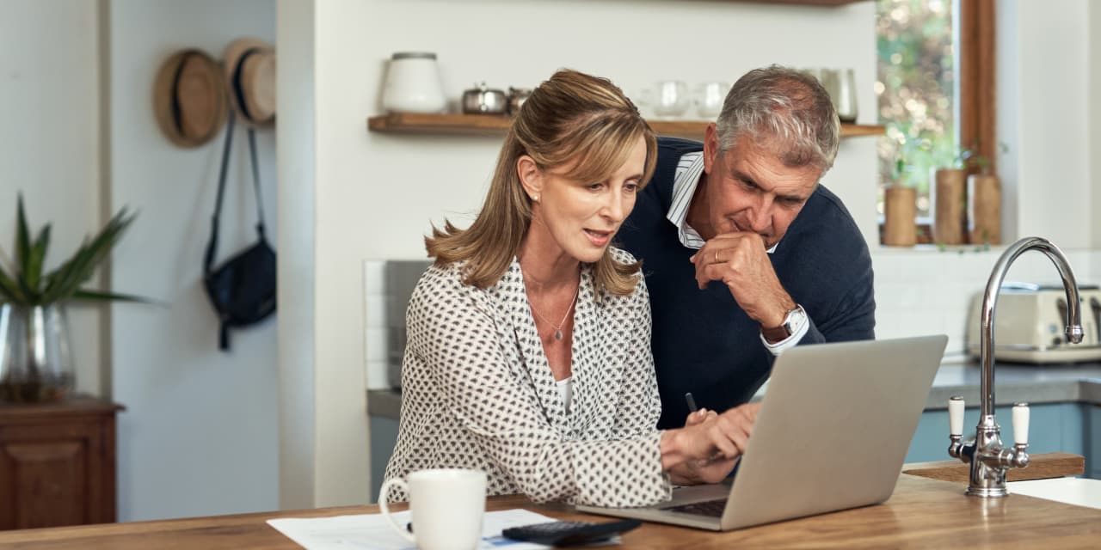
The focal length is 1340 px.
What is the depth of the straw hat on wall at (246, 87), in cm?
462.1
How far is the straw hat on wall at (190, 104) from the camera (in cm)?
460.5
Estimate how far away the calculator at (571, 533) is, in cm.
143.6
